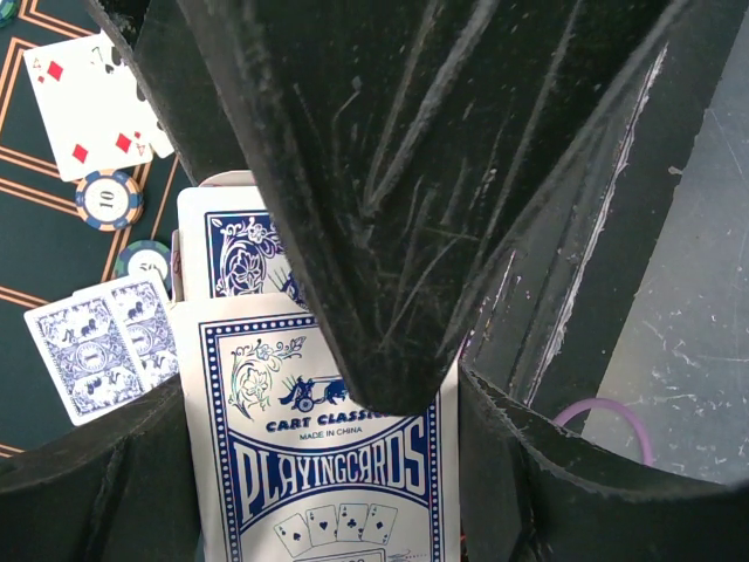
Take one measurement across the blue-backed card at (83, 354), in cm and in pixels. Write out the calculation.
Real span ≈ 6.2 cm
Opposite edges: (49, 370), (128, 335)
Span in pixels = sqrt((128 - 49)^2 + (370 - 335)^2) = 86 px
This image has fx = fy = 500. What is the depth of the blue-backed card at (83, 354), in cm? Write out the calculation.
Depth = focal length * real span / span in pixels = 500 * 6.2 / 86 = 36.0 cm
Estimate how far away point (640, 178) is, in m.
0.37
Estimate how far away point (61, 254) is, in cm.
34.4
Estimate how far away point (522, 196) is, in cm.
7.0
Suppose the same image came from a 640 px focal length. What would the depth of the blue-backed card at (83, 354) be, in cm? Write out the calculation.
Depth = focal length * real span / span in pixels = 640 * 6.2 / 86 = 46.1 cm
